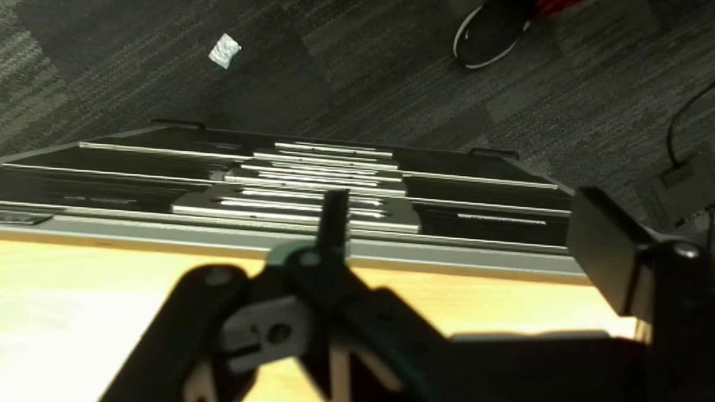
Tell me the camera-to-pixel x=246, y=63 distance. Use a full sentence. The distance from the camera to pixel x=246, y=63 is 46.9 inches.
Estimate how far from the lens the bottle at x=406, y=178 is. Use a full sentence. I'd need a view that shows the bottle, and this one doesn't.
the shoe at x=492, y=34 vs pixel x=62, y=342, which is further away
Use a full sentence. Comparing how far the shoe at x=492, y=34 and pixel x=62, y=342 are from the camera, the farther is the shoe at x=492, y=34.
